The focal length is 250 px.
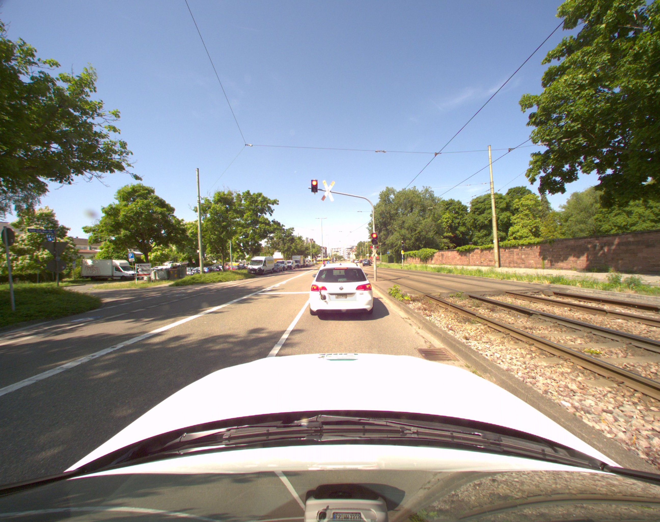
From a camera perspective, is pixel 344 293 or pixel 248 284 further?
pixel 248 284

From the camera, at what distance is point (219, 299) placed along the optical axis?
10.8m

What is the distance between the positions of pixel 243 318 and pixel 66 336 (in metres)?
3.89

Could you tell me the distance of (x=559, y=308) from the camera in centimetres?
691

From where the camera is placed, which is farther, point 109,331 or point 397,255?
point 397,255

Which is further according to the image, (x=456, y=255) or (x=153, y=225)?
(x=456, y=255)

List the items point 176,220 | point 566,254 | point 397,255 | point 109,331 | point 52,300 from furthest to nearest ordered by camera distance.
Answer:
point 397,255, point 176,220, point 566,254, point 52,300, point 109,331

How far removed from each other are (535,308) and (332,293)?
18.9ft

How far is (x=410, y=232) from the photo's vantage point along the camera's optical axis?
52600 mm

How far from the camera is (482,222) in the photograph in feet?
254

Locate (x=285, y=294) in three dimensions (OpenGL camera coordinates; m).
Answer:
(-2.27, -1.59, -11.27)

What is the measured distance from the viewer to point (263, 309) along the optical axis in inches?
314

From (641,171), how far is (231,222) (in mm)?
28485

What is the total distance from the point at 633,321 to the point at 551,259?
14.4 meters

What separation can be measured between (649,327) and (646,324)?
27 cm

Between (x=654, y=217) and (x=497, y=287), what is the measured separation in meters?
63.8

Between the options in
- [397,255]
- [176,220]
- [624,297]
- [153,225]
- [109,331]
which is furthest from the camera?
[397,255]

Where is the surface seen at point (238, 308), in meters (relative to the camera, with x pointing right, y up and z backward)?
(-3.20, -1.61, -8.27)

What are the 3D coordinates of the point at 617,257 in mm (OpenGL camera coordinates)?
(14782, 98, -12908)

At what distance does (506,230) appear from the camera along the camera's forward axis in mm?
77659

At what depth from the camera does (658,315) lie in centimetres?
596

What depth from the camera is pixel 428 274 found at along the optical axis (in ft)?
64.0

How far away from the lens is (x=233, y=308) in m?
8.36
